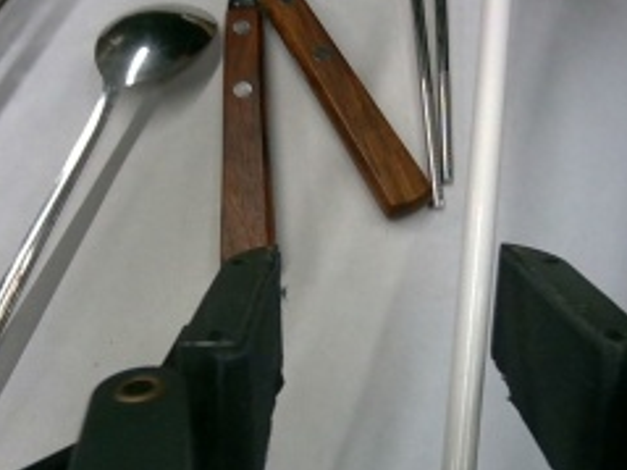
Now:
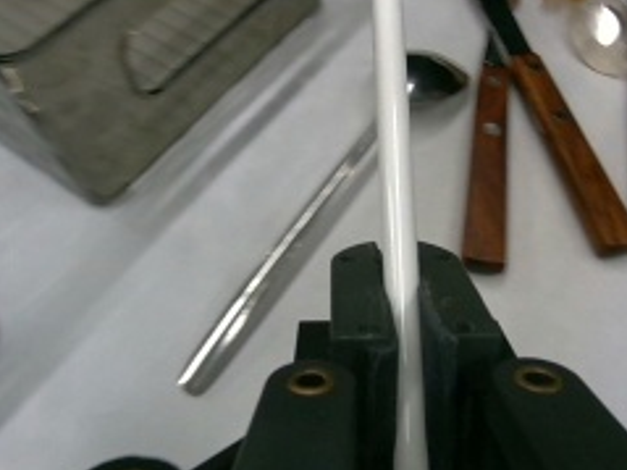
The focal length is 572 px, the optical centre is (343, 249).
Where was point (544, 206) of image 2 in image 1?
[321, 169]
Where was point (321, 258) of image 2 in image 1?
[59, 299]
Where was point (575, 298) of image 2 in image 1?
[368, 276]
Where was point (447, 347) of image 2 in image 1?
on the gripper
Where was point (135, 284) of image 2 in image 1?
out of view
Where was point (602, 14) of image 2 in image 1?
out of view
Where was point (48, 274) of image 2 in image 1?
out of view
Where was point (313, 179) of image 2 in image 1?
[41, 202]
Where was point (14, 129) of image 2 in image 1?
out of view
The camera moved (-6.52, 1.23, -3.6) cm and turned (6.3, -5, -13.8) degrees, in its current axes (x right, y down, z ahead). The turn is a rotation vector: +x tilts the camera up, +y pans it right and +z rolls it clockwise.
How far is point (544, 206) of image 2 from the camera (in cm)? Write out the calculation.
Match in image 1: (321, 169)
Lens distortion: small
Corrected for the turn = (321, 169) rotated by (-6.3, 5, 13.8) degrees = (383, 235)
Shift in x = 383 − 544 = -161 px
Pixels from centre = 383 − 343 = 40 px
Depth = (focal length × move right − pixels from centre × move ahead) / shift = (572 × (-6.52) − 40 × (-3.6)) / (-161) = (-3729.44 − (-144)) / (-161) = -3585.44 / (-161) = 22.3 cm
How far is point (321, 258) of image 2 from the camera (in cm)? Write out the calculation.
Match in image 1: (59, 299)
Lens distortion: small
Corrected for the turn = (59, 299) rotated by (-6.3, 5, 13.8) degrees = (105, 298)
Shift in x = 105 − 321 = -216 px
Pixels from centre = 105 − 343 = -238 px
Depth = (focal length × move right − pixels from centre × move ahead) / shift = (572 × (-6.52) − (-238) × (-3.6)) / (-216) = (-3729.44 − 856.8) / (-216) = -4586.24 / (-216) = 21.2 cm
